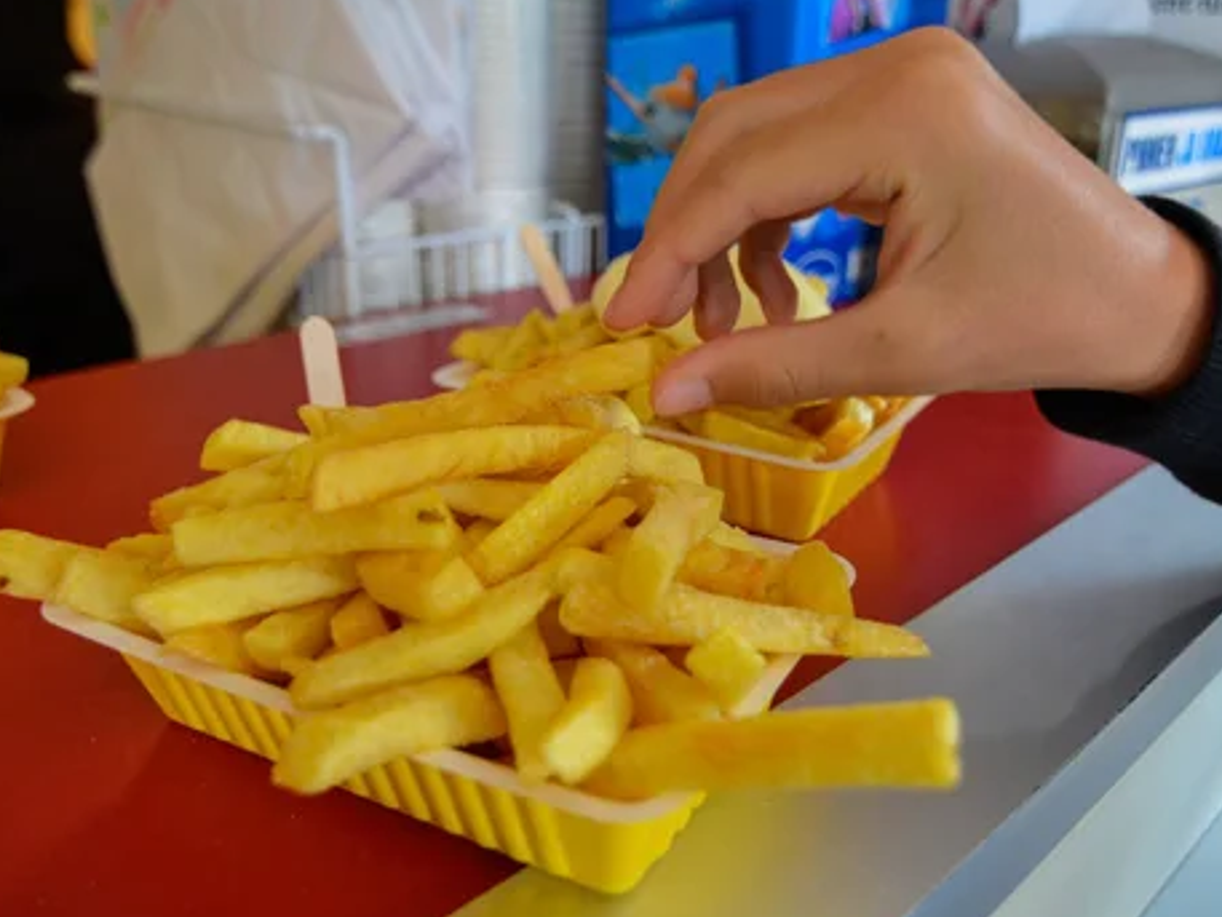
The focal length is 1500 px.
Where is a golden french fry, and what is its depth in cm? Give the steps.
Location: (792, 752)
Endpoints: (586, 784), (958, 739)
Size in the image = √((958 - 586)² + (784 - 739)²) = 375 px
Actual size ≈ 7.0 cm
Distance from the camera = focal length · actual size / size in the image = 1500 · 7.0 / 375 = 28.0 cm
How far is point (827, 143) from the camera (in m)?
0.363
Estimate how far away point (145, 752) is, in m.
0.369
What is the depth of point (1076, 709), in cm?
40.2
